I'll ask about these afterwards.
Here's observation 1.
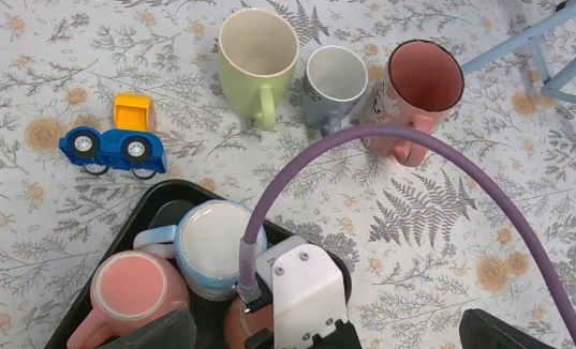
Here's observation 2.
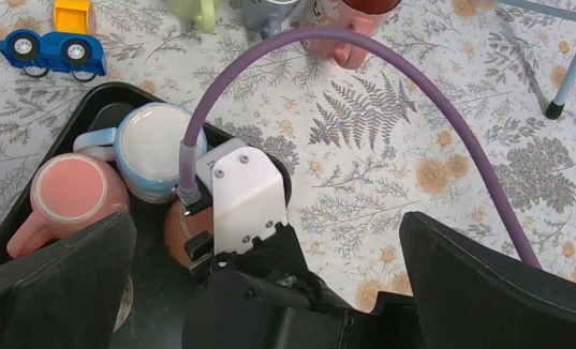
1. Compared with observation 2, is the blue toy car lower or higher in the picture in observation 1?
lower
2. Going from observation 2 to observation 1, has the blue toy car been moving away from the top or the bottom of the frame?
the top
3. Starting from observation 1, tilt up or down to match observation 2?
down
